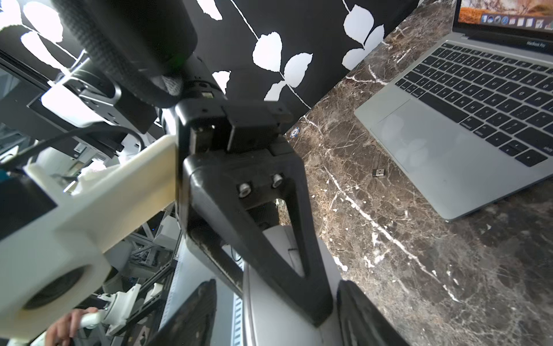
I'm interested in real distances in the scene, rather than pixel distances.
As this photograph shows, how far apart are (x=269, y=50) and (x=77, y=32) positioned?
1.847 feet

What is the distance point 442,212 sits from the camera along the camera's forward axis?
242 mm

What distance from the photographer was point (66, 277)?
75 mm

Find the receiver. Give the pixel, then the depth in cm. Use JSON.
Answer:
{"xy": [378, 172], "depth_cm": 34.0}

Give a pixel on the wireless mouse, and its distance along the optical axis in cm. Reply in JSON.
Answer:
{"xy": [278, 314], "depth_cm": 8.2}

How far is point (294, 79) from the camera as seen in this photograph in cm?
61.8

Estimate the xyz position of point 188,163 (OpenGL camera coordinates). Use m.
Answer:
(-0.040, 0.006, -0.091)

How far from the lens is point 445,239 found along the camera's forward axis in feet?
0.77

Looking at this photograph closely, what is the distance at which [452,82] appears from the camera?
0.32m

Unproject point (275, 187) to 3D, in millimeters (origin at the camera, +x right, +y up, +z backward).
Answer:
(1, -5, -107)

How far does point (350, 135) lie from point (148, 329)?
0.87 metres

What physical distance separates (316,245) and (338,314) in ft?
0.09

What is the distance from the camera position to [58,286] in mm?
75

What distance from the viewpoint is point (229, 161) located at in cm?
9.7

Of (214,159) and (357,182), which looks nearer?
(214,159)

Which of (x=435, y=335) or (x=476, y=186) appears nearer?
(x=435, y=335)

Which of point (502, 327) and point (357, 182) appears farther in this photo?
point (357, 182)

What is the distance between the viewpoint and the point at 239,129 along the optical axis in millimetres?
93

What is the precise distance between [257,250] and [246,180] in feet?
0.10
